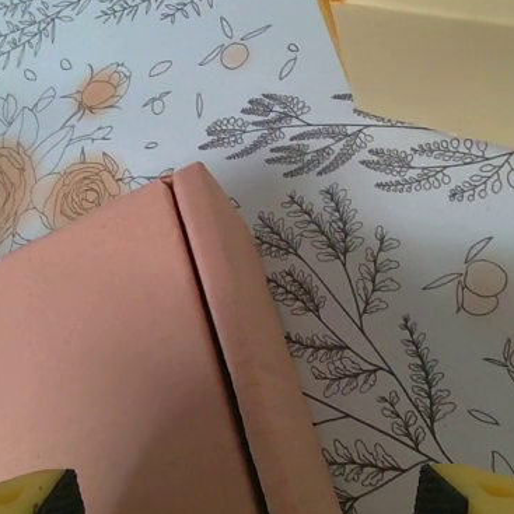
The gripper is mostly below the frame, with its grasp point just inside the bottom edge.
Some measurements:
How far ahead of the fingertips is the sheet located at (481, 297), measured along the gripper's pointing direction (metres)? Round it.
0.04 metres.
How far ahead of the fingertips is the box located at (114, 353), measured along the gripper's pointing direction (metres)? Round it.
0.02 metres.
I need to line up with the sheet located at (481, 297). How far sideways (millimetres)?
54 millimetres right.
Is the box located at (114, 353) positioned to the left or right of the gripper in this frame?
Left.
